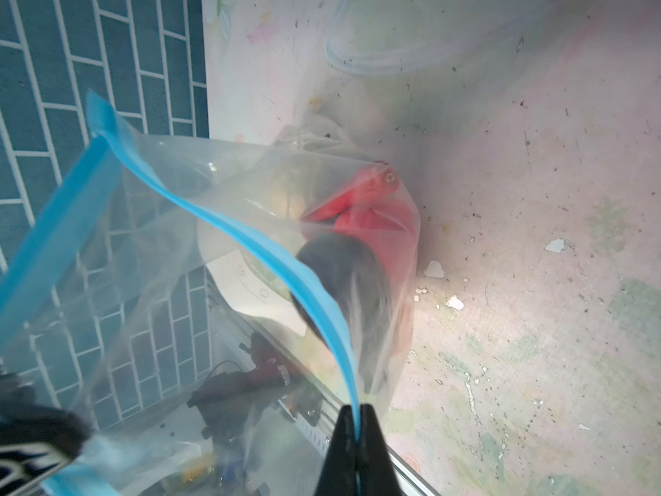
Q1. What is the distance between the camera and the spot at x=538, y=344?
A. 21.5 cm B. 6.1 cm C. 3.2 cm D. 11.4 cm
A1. A. 21.5 cm

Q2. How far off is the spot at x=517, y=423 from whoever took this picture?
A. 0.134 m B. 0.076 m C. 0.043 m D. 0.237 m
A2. D. 0.237 m

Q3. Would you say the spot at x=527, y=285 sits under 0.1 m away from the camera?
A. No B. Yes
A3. A. No

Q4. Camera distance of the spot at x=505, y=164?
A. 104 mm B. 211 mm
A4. B. 211 mm

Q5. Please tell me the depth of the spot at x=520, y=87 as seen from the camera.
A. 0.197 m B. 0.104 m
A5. A. 0.197 m

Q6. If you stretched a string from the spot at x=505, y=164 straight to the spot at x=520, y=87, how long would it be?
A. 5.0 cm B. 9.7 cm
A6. A. 5.0 cm

